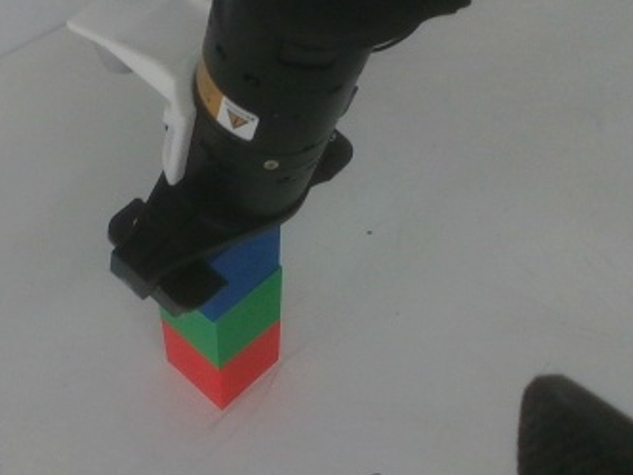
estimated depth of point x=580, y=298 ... 60 centimetres
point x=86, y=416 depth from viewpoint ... 52 centimetres
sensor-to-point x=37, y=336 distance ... 56 centimetres
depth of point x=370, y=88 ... 73 centimetres
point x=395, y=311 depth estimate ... 59 centimetres
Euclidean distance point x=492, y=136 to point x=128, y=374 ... 35 centimetres
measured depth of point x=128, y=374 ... 54 centimetres
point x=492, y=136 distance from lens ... 70 centimetres
